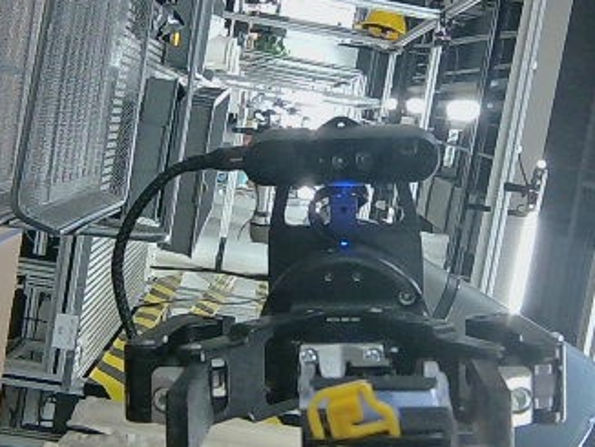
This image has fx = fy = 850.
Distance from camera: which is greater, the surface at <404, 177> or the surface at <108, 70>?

surface at <108, 70>

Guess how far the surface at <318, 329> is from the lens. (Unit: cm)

31

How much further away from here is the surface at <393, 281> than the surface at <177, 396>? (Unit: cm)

6

